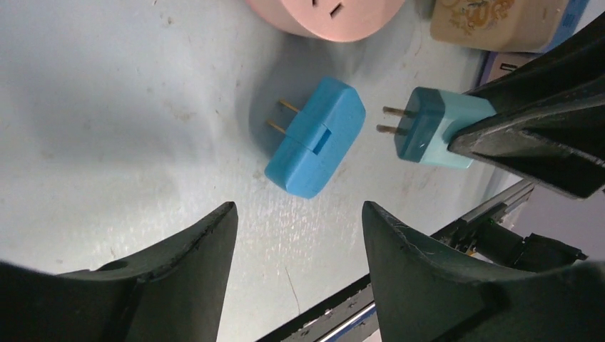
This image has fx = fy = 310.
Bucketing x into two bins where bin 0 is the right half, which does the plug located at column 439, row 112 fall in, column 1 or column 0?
column 0

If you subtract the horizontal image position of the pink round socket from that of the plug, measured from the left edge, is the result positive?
yes

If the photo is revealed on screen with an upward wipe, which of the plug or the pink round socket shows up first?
the plug

